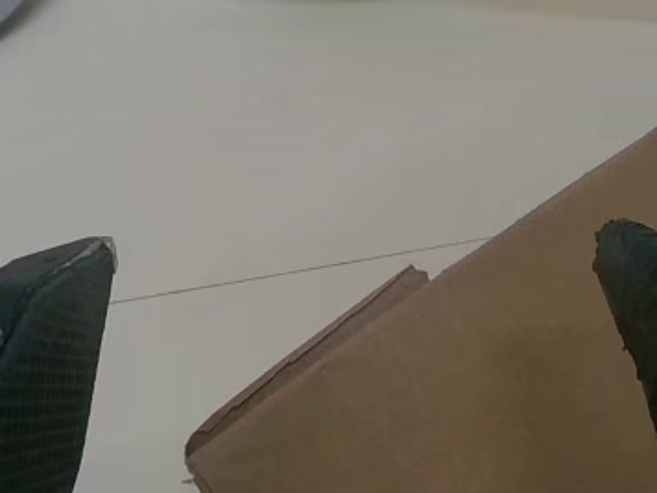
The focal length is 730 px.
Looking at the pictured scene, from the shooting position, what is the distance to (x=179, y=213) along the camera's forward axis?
25.3cm

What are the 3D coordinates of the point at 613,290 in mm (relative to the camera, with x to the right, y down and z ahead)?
(39, 6, 101)

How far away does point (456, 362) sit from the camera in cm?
11.8

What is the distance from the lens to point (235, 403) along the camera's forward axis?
11.7 cm

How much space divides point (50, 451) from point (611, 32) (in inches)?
12.04

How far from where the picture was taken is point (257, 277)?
227mm

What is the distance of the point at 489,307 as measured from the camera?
0.121m

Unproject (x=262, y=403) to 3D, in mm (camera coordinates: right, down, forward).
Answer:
(-10, 25, 116)

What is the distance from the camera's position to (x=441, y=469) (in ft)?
0.373

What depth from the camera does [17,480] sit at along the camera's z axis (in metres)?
0.068

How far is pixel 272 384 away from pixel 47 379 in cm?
4.9

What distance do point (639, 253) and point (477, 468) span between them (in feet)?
0.139

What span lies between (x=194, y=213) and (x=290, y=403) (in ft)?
0.480

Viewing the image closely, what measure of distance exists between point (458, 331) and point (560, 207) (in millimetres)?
30

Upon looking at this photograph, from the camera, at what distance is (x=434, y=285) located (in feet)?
0.403

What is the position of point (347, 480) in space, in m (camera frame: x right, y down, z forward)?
(0.003, 0.036, 0.114)

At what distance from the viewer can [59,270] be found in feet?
0.265
